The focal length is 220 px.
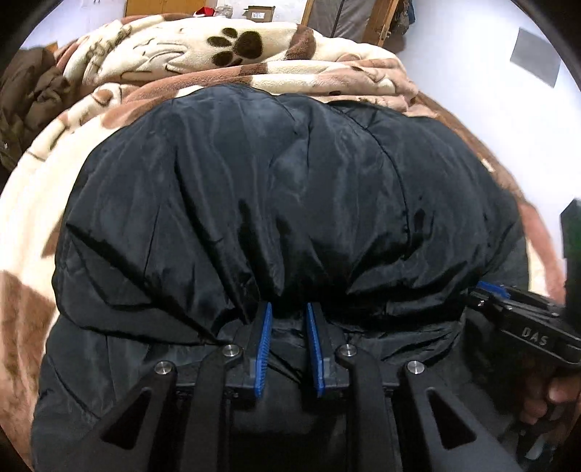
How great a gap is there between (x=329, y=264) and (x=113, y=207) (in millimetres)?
106

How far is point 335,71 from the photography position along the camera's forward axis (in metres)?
0.377

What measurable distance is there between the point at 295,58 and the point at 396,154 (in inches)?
19.44

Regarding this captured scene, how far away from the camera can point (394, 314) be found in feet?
0.332

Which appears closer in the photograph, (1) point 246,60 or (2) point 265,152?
(2) point 265,152

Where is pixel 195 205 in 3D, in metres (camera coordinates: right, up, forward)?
(-0.042, 0.020, 0.095)

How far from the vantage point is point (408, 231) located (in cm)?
10.0

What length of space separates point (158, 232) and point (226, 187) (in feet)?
0.125

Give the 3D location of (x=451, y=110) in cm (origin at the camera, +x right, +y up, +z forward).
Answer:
(123.8, 105.5, 109.4)

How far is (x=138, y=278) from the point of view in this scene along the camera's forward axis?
0.283 feet

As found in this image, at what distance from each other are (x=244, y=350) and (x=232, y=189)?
70mm

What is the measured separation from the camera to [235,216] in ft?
0.325

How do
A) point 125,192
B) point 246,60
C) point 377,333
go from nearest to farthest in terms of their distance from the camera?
point 125,192
point 377,333
point 246,60

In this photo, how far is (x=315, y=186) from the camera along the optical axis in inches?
4.06

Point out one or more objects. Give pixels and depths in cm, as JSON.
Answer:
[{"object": "large black puffy jacket", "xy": [291, 189], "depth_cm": 10.3}]

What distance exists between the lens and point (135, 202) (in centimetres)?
8.7

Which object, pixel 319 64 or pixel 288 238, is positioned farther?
pixel 319 64

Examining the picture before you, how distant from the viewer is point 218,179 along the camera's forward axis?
0.323ft
